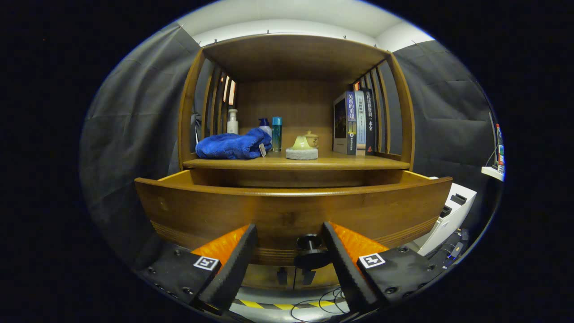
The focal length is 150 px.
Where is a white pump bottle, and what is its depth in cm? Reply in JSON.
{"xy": [232, 121], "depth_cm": 50.5}
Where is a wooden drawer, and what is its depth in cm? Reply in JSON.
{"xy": [291, 211], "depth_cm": 14.1}
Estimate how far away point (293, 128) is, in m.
0.613
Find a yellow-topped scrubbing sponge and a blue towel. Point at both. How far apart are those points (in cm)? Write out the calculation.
Yellow-topped scrubbing sponge: pixel (302, 150), depth: about 32.4 cm
Blue towel: pixel (233, 146), depth: about 30.6 cm
Difference across the image: about 15.3 cm
Depth difference = 32.4 - 30.6 = 1.8 cm
Straight-line distance = sqrt(difference across the image^2 + depth difference^2) = sqrt(15.3^2 + 1.8^2) = 15.4 cm
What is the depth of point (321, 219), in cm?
14.4
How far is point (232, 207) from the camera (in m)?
0.139
